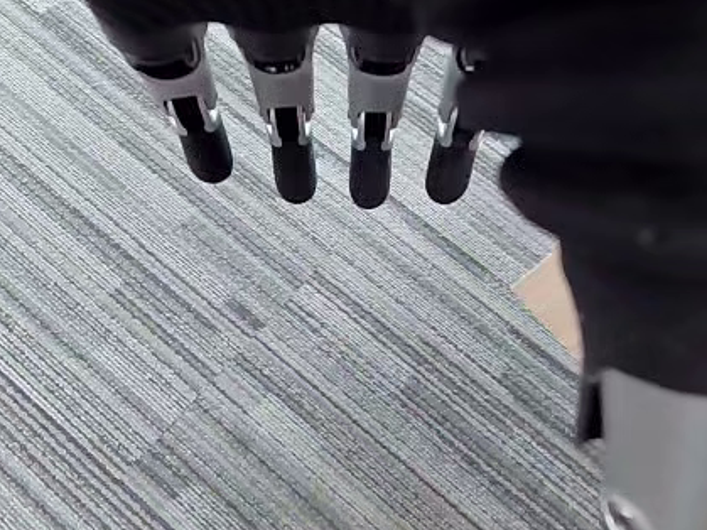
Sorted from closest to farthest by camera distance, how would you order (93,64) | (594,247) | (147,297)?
(594,247), (147,297), (93,64)

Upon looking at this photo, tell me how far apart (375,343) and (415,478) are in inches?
5.34

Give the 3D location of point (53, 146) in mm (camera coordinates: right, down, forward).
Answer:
(-330, -131, 571)

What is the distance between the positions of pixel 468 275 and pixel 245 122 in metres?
0.313

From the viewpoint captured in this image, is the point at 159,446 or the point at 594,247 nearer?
the point at 594,247

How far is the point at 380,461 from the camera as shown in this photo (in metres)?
0.481

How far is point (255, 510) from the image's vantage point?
0.453 meters

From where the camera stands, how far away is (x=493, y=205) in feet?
1.973

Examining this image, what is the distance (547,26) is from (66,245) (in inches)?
22.65

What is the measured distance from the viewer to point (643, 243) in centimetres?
4.4

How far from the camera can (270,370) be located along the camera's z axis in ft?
1.647

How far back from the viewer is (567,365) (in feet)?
1.766

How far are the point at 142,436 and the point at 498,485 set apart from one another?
33.9 centimetres

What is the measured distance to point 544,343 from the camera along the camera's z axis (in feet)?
1.784

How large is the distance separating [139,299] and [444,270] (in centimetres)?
32.1

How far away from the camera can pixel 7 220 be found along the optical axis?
0.531 m

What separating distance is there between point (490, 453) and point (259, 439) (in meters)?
0.225

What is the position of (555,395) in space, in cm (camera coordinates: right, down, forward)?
(21.0, 13.5, 52.4)

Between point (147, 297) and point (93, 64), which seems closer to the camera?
point (147, 297)

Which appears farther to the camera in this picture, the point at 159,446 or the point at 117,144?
the point at 117,144

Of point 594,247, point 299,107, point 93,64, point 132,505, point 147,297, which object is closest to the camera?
point 594,247

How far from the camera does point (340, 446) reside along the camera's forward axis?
48.2 centimetres

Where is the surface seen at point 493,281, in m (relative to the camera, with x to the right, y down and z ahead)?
(0.155, 0.017, 0.565)
